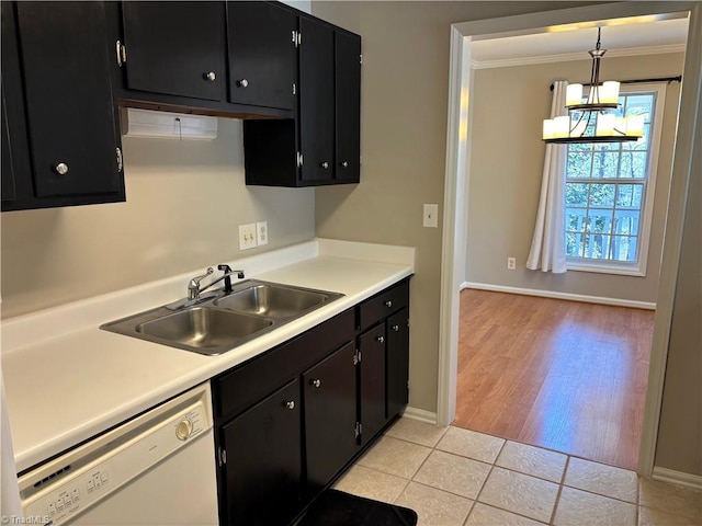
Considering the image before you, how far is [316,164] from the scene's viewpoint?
2.51 metres

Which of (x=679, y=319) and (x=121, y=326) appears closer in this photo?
(x=121, y=326)

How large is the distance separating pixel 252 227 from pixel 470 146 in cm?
378

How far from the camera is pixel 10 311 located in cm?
164

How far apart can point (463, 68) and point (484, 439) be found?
75.9 inches

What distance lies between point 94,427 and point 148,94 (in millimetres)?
1018

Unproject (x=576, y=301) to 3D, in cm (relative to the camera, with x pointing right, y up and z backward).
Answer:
(235, -41, -547)

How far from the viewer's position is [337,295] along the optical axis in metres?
2.25

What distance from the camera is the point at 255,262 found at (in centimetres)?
261

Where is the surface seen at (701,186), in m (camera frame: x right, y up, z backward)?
(1.43, 0.31, -2.14)

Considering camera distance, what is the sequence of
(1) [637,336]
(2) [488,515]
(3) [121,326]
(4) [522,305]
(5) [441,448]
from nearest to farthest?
(3) [121,326] < (2) [488,515] < (5) [441,448] < (1) [637,336] < (4) [522,305]

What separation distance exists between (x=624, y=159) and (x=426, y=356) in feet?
11.5

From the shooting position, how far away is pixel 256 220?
2654mm

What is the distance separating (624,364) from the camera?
3.87m

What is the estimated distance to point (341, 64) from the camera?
2.61 metres

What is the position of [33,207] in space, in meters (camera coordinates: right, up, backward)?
(-0.81, 0.14, -1.34)

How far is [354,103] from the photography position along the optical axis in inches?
109

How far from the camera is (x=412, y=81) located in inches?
106

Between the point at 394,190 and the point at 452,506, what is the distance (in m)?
1.57

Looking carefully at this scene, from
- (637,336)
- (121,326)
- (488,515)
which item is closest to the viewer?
(121,326)

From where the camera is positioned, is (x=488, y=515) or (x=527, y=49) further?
(x=527, y=49)

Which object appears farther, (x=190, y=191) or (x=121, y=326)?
(x=190, y=191)

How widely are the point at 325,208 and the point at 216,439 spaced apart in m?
1.71
